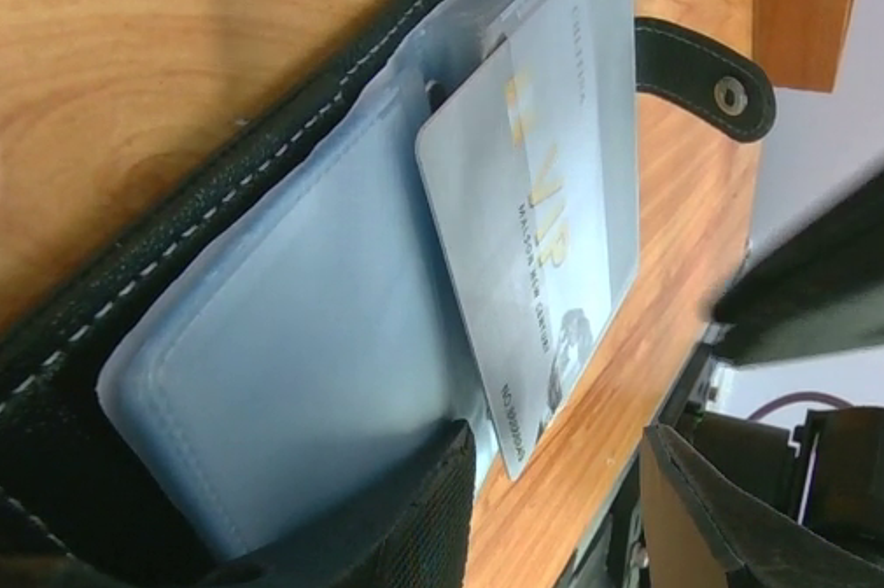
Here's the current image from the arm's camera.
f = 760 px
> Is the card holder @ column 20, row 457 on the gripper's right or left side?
Left
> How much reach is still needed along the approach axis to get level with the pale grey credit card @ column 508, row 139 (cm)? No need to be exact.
2 centimeters
